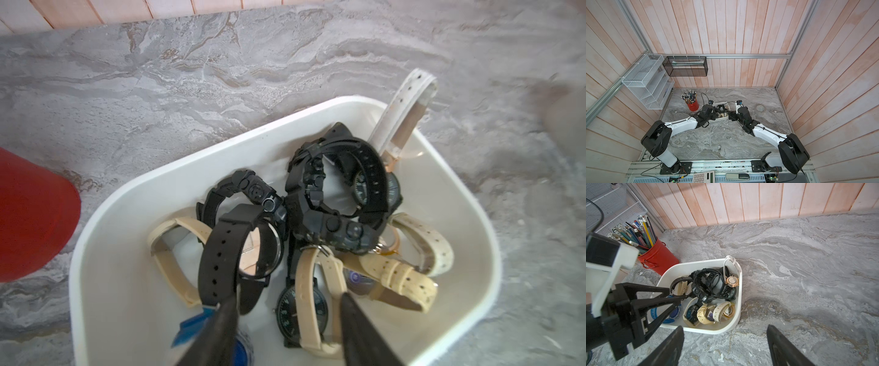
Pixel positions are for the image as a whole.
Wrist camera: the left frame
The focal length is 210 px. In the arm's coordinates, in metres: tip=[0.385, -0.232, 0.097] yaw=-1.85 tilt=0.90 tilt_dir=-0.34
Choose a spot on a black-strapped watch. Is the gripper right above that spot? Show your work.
Black-strapped watch: at (219, 254)
Spot straight below the gripper: (282, 297)
Error right in the picture ≈ -0.035 m
Error up in the picture ≈ 0.022 m
Picture right, in the arm's axes = (cos(yaw), sin(yaw)) = (cos(-1.85), sin(-1.85)) = (-0.276, -0.961)
Picture up, in the arm's axes = (-sin(yaw), cos(yaw)) = (0.961, -0.276)
Move = error right × picture right + error up × picture up = -0.035 × (-0.276, -0.961) + 0.022 × (0.961, -0.276) = (0.031, 0.028) m
New position = tip + move = (0.385, -0.232) + (0.031, 0.028) = (0.416, -0.204) m
Length of the move = √(0.031² + 0.028²) = 0.042 m
Lined up (within 0.02 m)? 0.042 ≥ 0.02, so no
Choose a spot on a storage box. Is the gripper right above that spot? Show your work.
Storage box: at (190, 158)
Spot straight below the gripper: (282, 297)
Error right in the picture ≈ -0.063 m
Error up in the picture ≈ 0.080 m
Picture right, in the arm's axes = (cos(yaw), sin(yaw)) = (cos(-1.85), sin(-1.85)) = (-0.276, -0.961)
Picture up, in the arm's axes = (-sin(yaw), cos(yaw)) = (0.961, -0.276)
Move = error right × picture right + error up × picture up = -0.063 × (-0.276, -0.961) + 0.080 × (0.961, -0.276) = (0.094, 0.038) m
New position = tip + move = (0.385, -0.232) + (0.094, 0.038) = (0.479, -0.194) m
Length of the move = √(0.094² + 0.038²) = 0.101 m
Lined up (within 0.02 m)? 0.101 ≥ 0.02, so no
